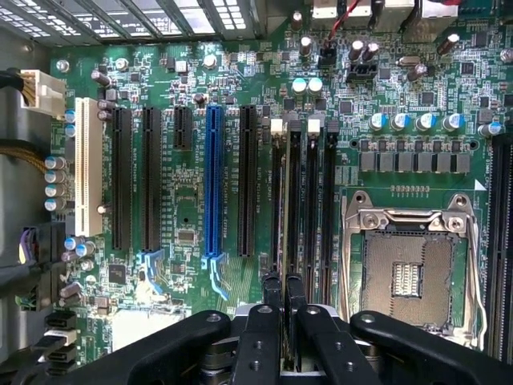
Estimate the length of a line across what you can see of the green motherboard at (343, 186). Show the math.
Physical size ≈ 23.5 cm
Edges: (103, 196), (489, 180)
Size in the image = √((489 − 103)² + (196 − 180)²) = 386 px
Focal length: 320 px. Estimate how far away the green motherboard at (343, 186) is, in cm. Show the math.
Distance = focal length × physical size ÷ size in the image = 320 × 23.5 ÷ 386 = 19.5 cm
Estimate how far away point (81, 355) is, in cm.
21.5
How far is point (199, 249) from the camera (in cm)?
20.1
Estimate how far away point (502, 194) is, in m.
0.176
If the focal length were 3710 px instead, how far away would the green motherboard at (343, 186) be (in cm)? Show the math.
Distance = focal length × physical size ÷ size in the image = 3710 × 23.5 ÷ 386 = 225.9 cm
